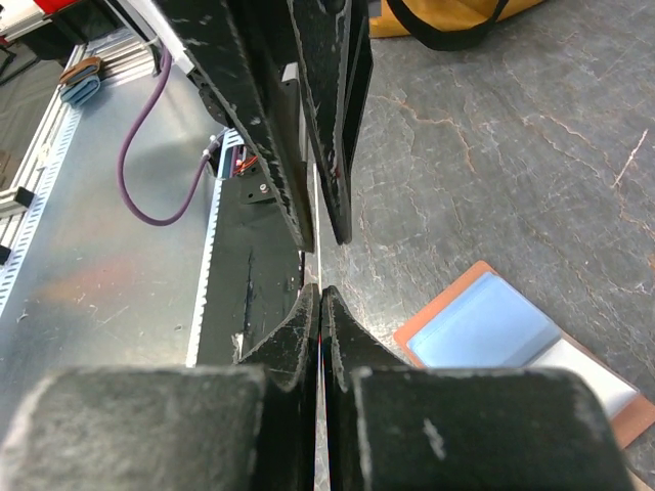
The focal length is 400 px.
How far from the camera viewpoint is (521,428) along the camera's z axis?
31 mm

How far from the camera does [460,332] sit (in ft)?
1.071

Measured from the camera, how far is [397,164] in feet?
1.440

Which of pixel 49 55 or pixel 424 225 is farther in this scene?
pixel 49 55

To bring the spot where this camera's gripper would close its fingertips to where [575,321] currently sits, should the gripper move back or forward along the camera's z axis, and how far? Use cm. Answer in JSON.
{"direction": "forward", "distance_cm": 16.0}

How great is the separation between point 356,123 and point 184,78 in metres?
0.624

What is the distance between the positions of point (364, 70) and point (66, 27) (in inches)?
39.50

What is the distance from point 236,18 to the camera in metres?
0.103

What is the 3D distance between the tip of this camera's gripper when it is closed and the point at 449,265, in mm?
246

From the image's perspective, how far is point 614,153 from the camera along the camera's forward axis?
35.7 cm

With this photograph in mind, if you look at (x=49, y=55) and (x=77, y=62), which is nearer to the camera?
(x=77, y=62)

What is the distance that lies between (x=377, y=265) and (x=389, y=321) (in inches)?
2.29

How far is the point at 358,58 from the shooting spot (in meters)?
0.154

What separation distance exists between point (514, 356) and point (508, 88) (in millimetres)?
290

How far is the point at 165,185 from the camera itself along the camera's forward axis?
564mm

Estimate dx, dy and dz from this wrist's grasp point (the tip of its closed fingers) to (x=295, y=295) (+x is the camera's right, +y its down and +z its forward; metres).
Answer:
(-0.029, 0.032, 0.261)

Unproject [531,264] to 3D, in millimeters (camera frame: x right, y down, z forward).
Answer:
(176, 15, 340)

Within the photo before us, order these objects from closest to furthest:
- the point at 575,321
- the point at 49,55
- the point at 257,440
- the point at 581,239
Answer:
the point at 257,440 → the point at 575,321 → the point at 581,239 → the point at 49,55

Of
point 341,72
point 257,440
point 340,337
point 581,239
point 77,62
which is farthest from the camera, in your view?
point 77,62

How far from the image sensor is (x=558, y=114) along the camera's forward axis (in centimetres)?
39.6

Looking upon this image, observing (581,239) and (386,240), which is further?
(386,240)

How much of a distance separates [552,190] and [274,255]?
280mm

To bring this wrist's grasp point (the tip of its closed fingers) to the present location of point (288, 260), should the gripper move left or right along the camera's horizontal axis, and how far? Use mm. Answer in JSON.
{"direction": "left", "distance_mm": 38}

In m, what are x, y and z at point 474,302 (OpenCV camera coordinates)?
(0.124, 0.046, 0.334)

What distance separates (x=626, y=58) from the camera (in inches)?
15.57

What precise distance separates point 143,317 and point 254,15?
43.1cm

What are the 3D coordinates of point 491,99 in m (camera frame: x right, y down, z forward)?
(0.180, -0.160, 0.433)
